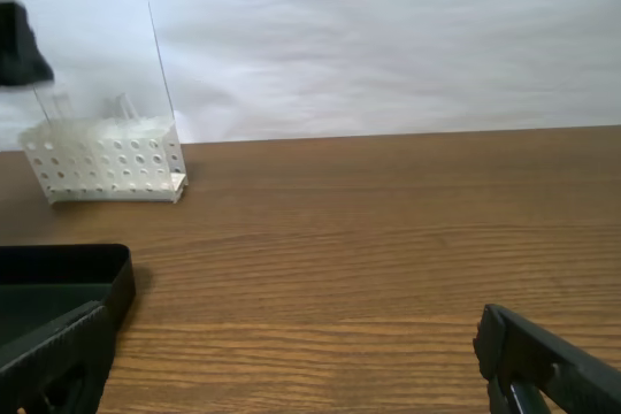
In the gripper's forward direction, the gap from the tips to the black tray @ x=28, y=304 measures 18 cm.
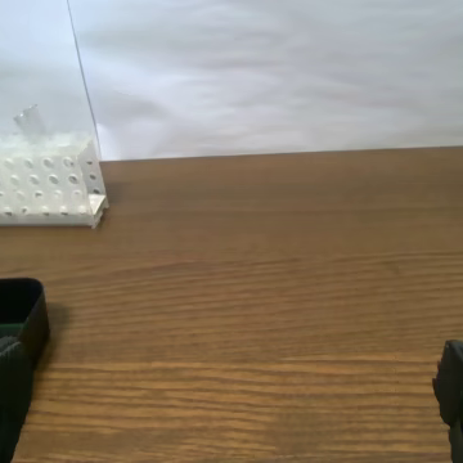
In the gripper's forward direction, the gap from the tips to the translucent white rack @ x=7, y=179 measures 35 cm.
